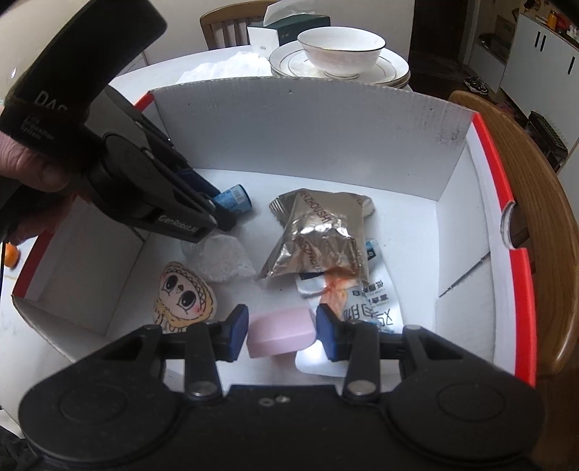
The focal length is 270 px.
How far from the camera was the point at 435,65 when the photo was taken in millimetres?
1851

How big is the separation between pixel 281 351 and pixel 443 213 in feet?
0.59

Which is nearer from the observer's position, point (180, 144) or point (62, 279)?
point (62, 279)

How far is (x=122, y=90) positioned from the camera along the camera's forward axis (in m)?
0.47

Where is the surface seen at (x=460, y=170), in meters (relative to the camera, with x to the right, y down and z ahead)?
(0.140, -0.061, 0.173)

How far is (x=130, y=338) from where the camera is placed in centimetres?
7.7

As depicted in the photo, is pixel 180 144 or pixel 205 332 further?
pixel 180 144

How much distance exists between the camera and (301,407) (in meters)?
0.05

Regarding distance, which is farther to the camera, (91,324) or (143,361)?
(91,324)

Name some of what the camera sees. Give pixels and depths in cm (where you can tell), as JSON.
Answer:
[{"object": "clear crumpled wrapper", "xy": [220, 261]}, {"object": "wooden chair", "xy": [536, 217]}, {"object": "white sausage packet", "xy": [358, 301], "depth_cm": 16.9}, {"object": "cartoon-face doll pouch", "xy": [185, 297], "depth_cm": 17.6}, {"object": "pink block", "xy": [280, 331], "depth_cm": 13.7}]

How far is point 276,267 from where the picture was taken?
0.18 meters

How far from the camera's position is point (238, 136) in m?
0.23

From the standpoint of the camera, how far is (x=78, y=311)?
0.16 meters

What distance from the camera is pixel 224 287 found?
0.21m

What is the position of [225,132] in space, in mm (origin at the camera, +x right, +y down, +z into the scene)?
(-53, -106, 229)

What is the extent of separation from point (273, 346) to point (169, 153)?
0.506 feet

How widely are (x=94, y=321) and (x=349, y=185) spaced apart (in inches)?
10.35

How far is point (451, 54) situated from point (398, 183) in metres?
3.07
